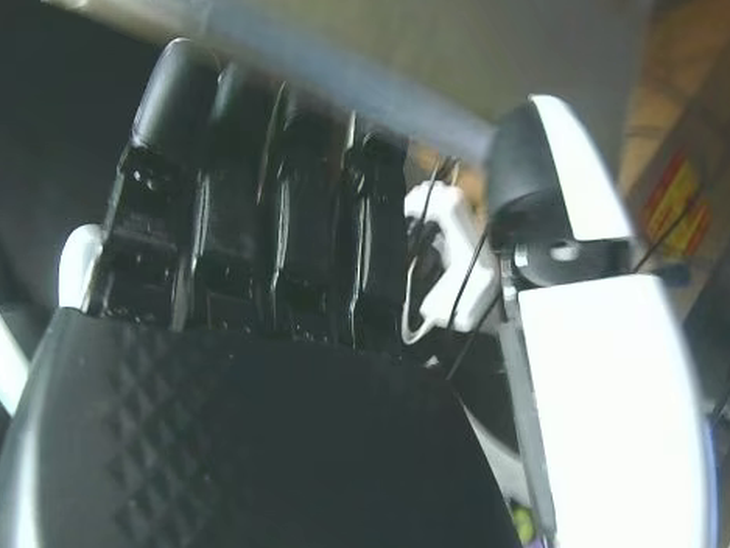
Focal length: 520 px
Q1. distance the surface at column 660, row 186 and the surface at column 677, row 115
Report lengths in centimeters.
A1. 8.2 cm

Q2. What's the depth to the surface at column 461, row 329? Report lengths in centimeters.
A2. 60.0 cm

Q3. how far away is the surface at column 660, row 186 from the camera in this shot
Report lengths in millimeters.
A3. 509 mm

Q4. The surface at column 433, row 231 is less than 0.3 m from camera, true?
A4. no

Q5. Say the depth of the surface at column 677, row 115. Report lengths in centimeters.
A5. 52.5 cm

